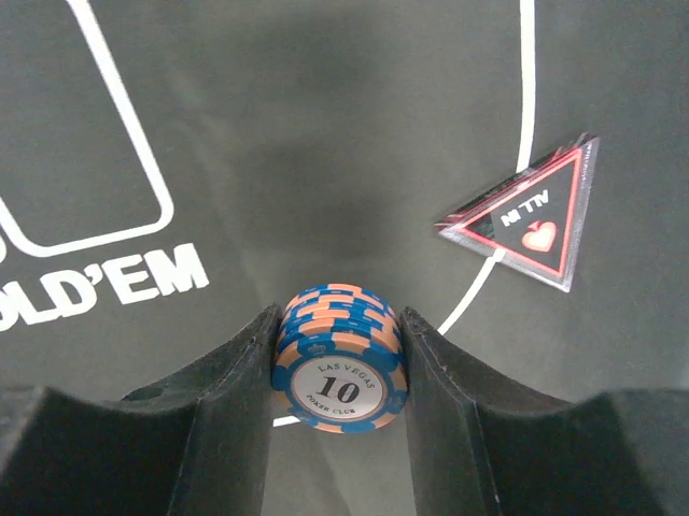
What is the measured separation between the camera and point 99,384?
0.221 m

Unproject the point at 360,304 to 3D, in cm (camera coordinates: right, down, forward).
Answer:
(0.5, 1.3, 13.0)

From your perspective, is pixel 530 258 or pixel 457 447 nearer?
pixel 457 447

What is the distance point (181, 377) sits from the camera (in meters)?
0.086

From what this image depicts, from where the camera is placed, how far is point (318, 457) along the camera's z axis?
9.94 inches

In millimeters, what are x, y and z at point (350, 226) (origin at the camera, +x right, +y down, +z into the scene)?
(2, -16, 185)

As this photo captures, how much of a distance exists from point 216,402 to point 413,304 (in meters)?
0.144

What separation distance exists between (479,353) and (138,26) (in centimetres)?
20.8

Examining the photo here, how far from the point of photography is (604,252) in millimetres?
195

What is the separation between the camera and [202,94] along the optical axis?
0.159 m

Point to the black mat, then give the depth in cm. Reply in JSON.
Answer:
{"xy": [269, 129], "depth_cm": 16.6}

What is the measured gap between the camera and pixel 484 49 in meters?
0.155

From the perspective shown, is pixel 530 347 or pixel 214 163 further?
pixel 530 347

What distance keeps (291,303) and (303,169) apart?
61 mm

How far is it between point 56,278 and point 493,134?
0.202 metres

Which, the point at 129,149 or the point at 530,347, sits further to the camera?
the point at 530,347

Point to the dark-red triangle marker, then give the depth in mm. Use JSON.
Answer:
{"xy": [528, 214], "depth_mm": 177}

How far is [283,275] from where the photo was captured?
0.195 m

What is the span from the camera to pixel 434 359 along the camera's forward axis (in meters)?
0.097
